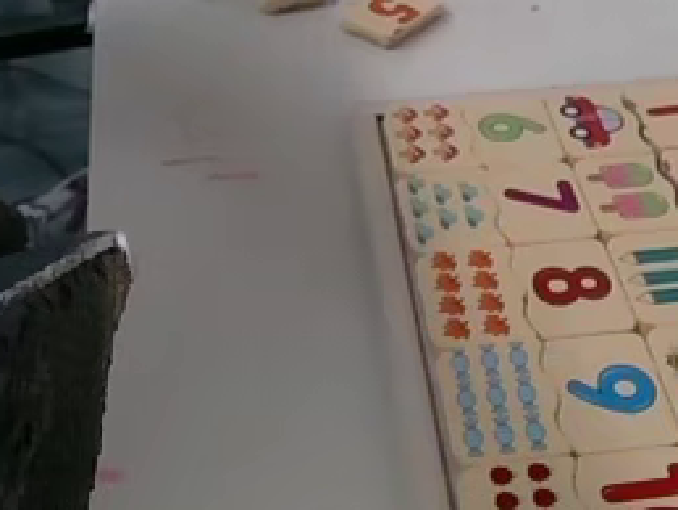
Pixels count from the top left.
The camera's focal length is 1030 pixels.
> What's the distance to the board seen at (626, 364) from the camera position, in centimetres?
25.4
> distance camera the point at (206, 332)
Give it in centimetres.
27.9
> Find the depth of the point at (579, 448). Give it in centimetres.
23.7
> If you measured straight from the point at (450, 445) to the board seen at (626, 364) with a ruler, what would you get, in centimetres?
5.0
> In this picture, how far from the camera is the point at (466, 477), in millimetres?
234
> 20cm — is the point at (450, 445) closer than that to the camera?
no
